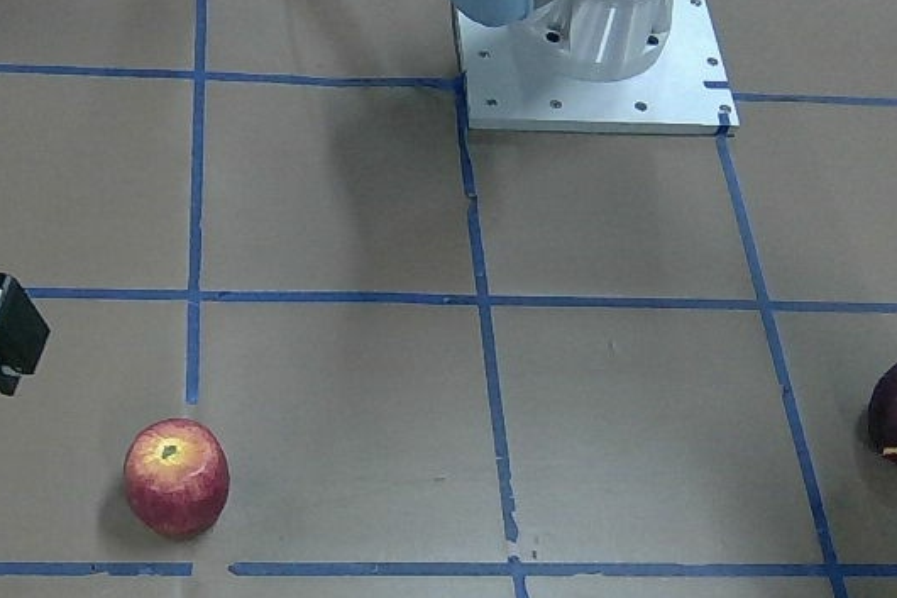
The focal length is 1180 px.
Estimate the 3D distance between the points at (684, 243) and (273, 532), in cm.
45.3
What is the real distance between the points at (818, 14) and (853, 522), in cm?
55.1
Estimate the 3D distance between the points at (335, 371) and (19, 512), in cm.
26.8
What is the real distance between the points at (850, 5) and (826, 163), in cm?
21.0
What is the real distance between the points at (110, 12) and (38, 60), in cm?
9.1
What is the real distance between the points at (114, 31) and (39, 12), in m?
0.07
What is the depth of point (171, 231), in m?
1.00
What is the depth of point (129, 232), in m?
0.99
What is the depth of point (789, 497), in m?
0.90
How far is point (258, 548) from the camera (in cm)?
86.2
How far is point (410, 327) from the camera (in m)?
0.96
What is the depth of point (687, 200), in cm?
104.4
